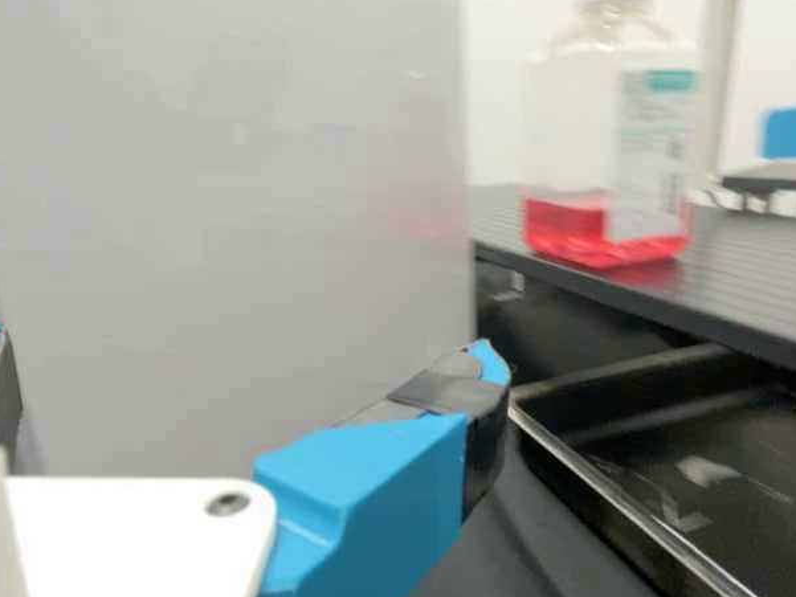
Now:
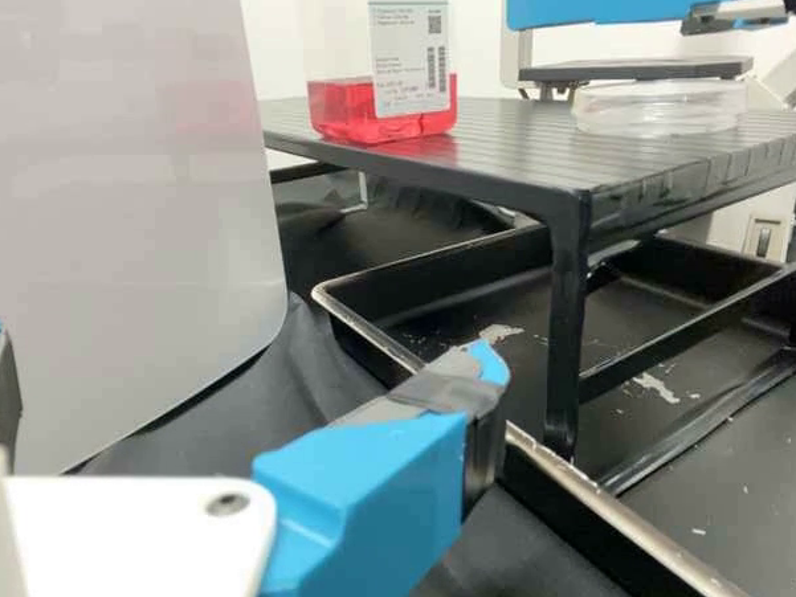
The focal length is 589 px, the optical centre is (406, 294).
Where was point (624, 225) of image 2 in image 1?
out of view
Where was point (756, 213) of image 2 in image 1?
out of view
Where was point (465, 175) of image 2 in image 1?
[743, 329]
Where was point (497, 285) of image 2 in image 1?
[690, 408]
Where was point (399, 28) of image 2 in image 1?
[640, 155]
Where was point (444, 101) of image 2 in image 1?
[676, 226]
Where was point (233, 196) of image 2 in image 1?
[437, 303]
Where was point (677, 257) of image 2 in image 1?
out of view
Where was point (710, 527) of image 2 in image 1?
out of view
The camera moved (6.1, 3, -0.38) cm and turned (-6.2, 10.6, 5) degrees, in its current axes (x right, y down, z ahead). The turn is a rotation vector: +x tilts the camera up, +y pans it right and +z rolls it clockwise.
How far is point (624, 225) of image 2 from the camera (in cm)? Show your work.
Match in image 1: out of view, so can't triangulate
Depth by eye ~ 22.6 cm
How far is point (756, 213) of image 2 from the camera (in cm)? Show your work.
Match in image 1: out of view, so can't triangulate
Depth by eye ~ 54.0 cm
